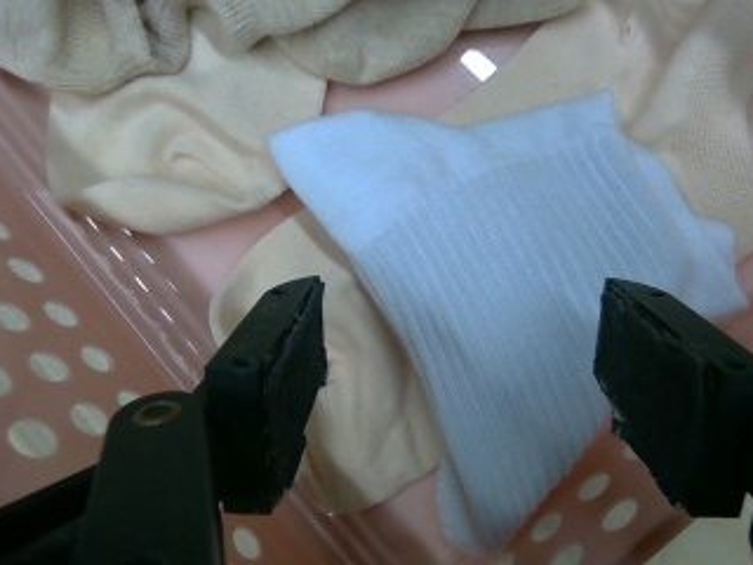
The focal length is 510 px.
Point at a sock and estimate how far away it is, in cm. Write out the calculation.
Location: (488, 217)
Edge pixels: (400, 334), (685, 205)
Apparent span = √((685 − 400)² + (334 − 205)²) = 313 px
True span ≈ 7.5 cm
Depth = focal length × true span ÷ apparent span = 510 × 7.5 ÷ 313 = 12.2 cm
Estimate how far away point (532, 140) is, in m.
0.128
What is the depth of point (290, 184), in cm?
13.2
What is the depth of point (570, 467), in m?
0.122
